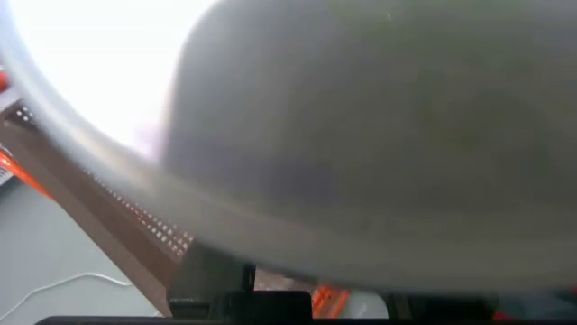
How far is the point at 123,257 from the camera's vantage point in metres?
0.319

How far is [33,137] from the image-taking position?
0.505 metres
